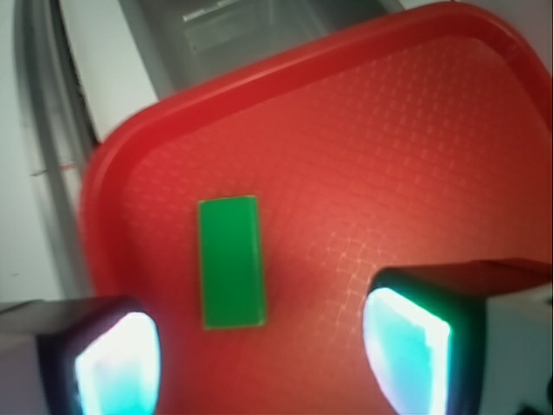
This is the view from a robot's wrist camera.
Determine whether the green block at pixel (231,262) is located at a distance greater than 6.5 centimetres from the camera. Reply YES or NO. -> YES
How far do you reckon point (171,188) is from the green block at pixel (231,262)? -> About 5.5 centimetres.
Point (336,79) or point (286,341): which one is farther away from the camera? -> Point (336,79), by depth.
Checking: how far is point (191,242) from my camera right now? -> Around 14.8 centimetres.
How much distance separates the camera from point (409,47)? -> Approximately 17.3 centimetres.
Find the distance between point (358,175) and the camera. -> Somewhere near 15.5 centimetres.
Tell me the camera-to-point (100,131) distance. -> Depth: 16.7 centimetres.
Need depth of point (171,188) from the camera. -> Point (171,188) sits about 15.5 centimetres away.
